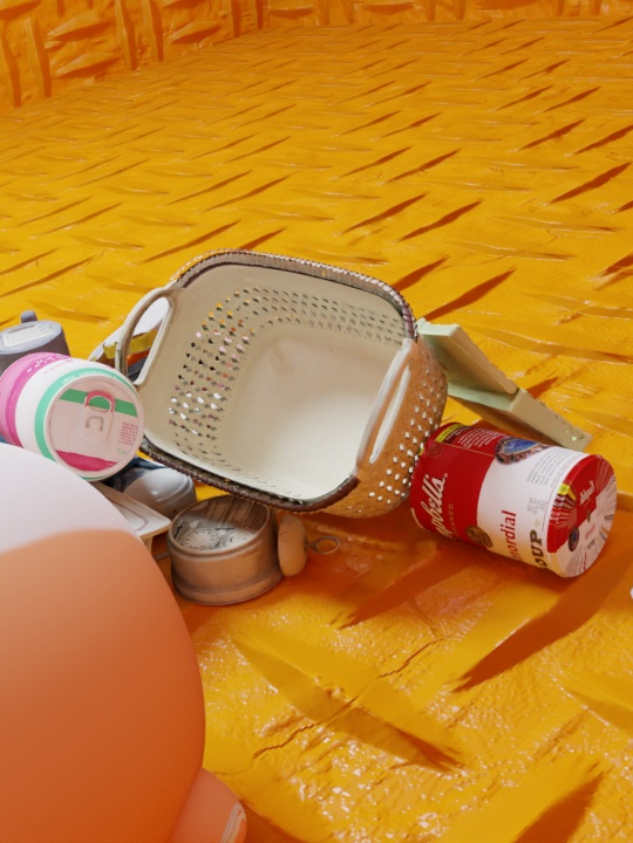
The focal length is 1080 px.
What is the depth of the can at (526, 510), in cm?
77.2
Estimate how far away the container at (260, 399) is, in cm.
83.6
